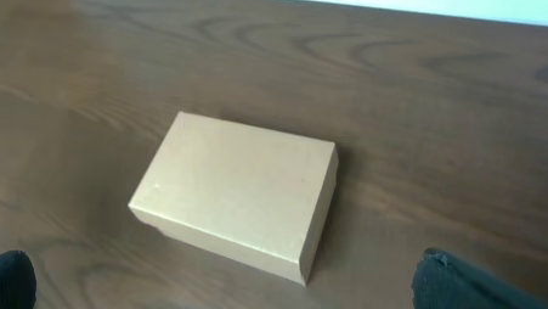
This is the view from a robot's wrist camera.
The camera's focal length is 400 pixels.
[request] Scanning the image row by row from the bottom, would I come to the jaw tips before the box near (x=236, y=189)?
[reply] yes
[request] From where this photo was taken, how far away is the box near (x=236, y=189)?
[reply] 0.417m
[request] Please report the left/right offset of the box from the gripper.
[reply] 0.015m right
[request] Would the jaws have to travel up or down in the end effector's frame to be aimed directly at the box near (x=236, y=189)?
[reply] down
